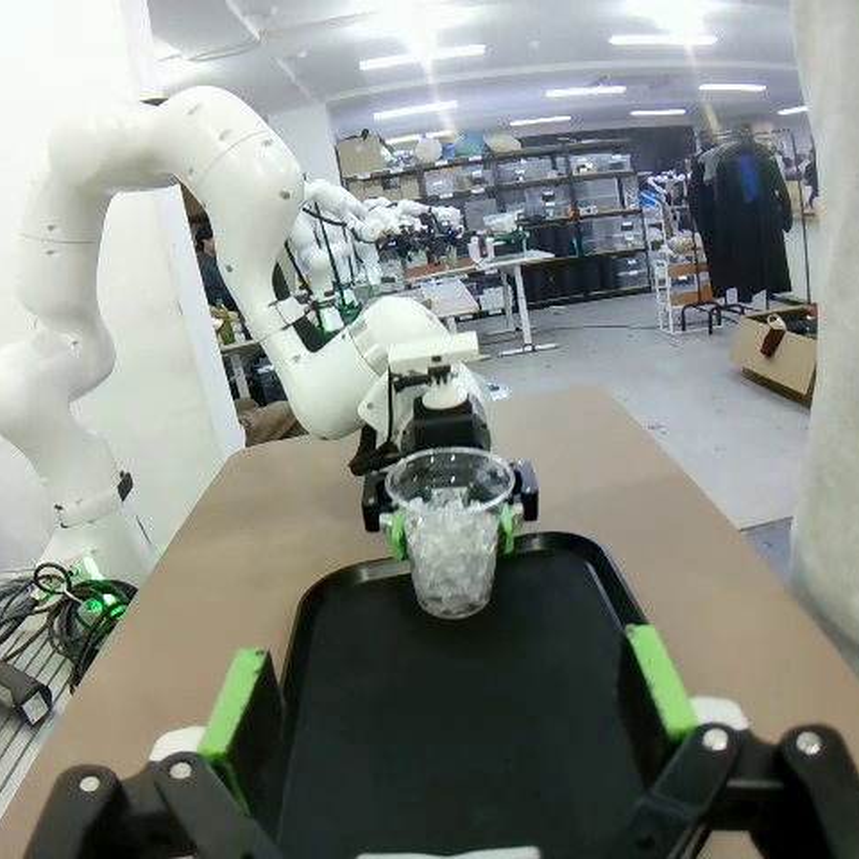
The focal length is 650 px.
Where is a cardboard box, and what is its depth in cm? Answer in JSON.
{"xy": [788, 371], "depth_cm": 287.0}
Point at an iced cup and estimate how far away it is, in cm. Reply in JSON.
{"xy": [451, 493], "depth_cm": 47.8}
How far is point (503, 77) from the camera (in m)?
5.237
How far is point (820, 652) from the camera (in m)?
0.335
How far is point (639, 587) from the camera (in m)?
0.459
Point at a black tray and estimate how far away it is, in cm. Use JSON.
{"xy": [446, 738], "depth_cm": 37.3}
